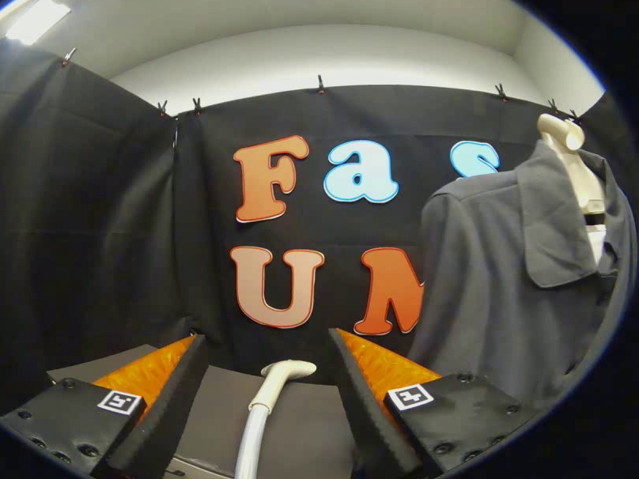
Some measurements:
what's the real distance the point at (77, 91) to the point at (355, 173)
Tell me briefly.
Measured point to point, the point at (77, 91) and the point at (355, 173) are 98.2 cm apart.
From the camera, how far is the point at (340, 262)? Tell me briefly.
From where the picture was taken, the point at (340, 262) is about 83.5 cm away.
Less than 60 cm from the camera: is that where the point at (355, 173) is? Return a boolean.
False
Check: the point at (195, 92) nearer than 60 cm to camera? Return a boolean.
False
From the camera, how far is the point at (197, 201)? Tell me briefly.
The distance between the lens and the point at (197, 201) is 89.7 cm.
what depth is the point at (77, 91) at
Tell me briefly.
Relative to the camera, the point at (77, 91) sits at a depth of 38.0 cm.
